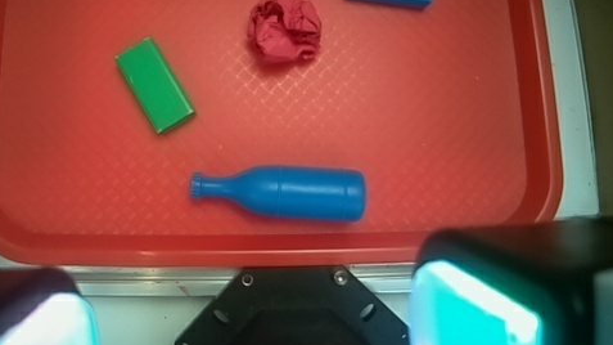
Prompt: Rotate this image 180 degrees: would the green block at pixel (156, 84) then appear lower than the blue bottle at pixel (285, 192)?
Response: yes

Prompt: Seen from the camera, which direction should I sweep my arm to get from the blue bottle at pixel (285, 192) over to the green block at pixel (156, 84): right or left?
Response: left

Prompt: Were the green block at pixel (156, 84) exchanged with an item placed at the very middle of the picture, in which direction, right or left, would the item be carried?
Response: left

Prompt: If a horizontal line swept up the image from its bottom edge, which would it touch first, the blue bottle at pixel (285, 192) or the green block at pixel (156, 84)?
Response: the blue bottle

